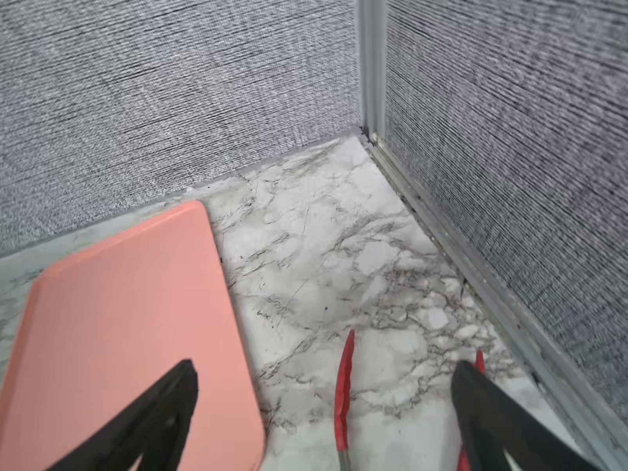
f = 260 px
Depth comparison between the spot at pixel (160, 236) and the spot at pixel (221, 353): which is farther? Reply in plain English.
Ranking the spot at pixel (160, 236) and the spot at pixel (221, 353) by depth, the farther comes out as the spot at pixel (160, 236).
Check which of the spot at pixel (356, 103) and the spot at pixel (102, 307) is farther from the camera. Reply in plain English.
For the spot at pixel (356, 103) versus the spot at pixel (102, 307), the deeper object is the spot at pixel (356, 103).
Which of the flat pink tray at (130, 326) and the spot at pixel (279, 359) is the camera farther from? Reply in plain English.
Comparing the flat pink tray at (130, 326) with the spot at pixel (279, 359), the object at greater depth is the flat pink tray at (130, 326).
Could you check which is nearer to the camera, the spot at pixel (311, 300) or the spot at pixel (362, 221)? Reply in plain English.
When the spot at pixel (311, 300) and the spot at pixel (362, 221) are compared by distance to the camera, the closer is the spot at pixel (311, 300).
